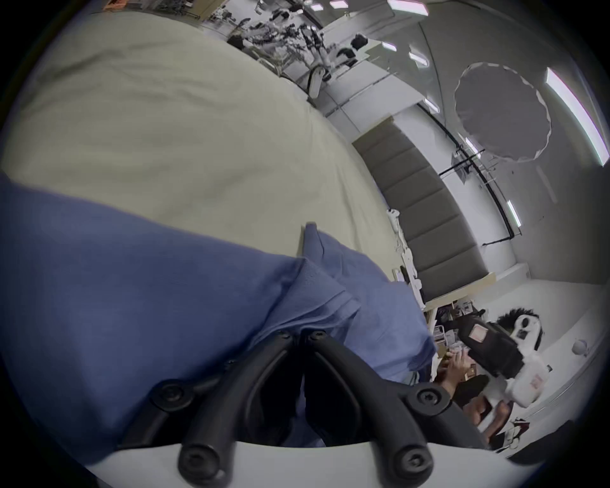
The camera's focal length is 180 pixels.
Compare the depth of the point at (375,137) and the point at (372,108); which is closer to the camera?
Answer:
Looks like the point at (375,137).
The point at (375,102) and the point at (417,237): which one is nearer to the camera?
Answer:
The point at (417,237) is nearer.
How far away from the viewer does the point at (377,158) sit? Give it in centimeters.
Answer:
Its depth is about 96.5 centimetres.
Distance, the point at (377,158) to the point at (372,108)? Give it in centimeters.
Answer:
~219.2 centimetres
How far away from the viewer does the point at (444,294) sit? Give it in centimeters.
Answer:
66.5 centimetres from the camera.
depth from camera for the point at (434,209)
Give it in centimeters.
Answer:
Around 74.1 centimetres.
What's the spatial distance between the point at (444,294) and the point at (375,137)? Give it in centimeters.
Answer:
It comes to 101.0 centimetres.
